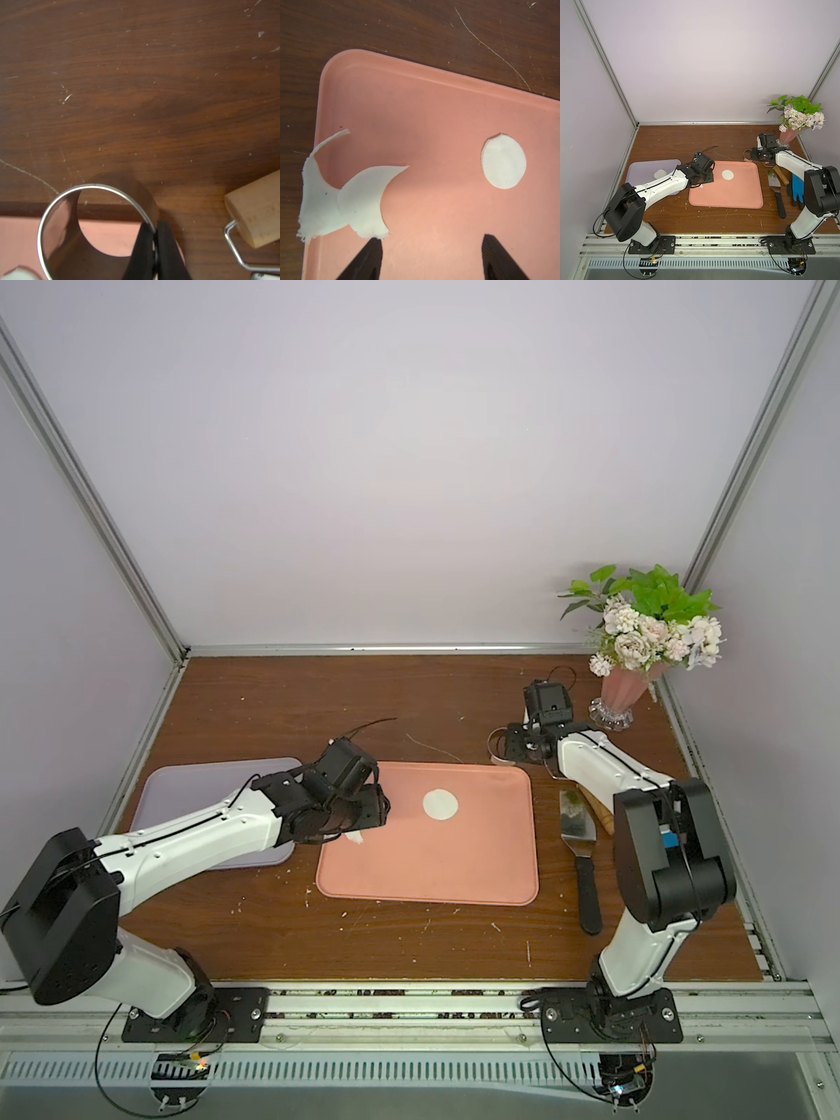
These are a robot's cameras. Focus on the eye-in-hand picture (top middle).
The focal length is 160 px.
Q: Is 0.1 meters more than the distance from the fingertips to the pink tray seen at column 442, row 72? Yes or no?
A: no
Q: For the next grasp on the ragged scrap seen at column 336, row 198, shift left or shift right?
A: left
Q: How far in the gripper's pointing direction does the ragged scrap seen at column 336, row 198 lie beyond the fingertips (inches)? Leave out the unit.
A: 1.8
